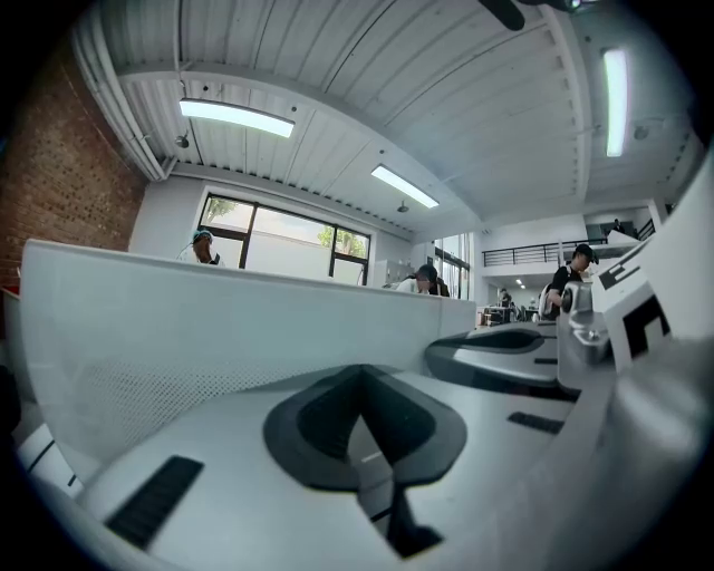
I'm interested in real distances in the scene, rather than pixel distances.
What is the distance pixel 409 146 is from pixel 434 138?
0.307 m

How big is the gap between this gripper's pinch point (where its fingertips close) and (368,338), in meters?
0.017

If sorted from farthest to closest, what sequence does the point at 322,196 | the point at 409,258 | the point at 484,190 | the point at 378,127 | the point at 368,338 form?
the point at 409,258 > the point at 322,196 > the point at 484,190 > the point at 378,127 > the point at 368,338

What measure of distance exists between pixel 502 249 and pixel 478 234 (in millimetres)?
896

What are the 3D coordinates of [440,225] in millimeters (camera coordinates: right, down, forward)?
(1957, -1367, 3659)

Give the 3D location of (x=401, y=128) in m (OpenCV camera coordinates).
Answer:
(0.481, -1.719, 1.449)

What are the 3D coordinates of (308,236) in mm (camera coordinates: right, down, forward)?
(-1001, -942, 3284)

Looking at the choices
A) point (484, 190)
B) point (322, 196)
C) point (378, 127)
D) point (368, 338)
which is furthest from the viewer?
point (322, 196)

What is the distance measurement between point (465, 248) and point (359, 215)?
348.3 cm

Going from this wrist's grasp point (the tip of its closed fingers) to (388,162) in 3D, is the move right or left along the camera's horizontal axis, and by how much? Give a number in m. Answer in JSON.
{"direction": "right", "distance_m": 0.427}

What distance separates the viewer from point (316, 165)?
86.34 inches

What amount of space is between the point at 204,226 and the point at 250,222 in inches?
31.90

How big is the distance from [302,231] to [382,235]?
6.008ft

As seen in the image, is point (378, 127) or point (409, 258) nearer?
point (378, 127)

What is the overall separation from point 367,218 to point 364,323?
382.7 cm

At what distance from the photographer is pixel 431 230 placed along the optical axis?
3.854 meters

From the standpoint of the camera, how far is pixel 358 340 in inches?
4.69

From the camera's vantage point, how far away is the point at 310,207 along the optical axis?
3056 mm

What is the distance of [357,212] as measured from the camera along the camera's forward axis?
349.5 centimetres

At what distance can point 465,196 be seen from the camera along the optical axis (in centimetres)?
247.0

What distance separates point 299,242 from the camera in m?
3.181

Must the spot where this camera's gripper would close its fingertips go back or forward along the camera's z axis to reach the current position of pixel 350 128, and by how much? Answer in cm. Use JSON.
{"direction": "forward", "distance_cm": 142.1}

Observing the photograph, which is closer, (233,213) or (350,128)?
(350,128)

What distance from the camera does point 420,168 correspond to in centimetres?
184.0

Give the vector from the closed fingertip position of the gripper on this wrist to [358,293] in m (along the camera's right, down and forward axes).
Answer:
(-0.007, -0.046, 0.011)

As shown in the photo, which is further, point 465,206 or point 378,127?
point 465,206

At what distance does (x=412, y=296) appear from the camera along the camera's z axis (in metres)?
0.141
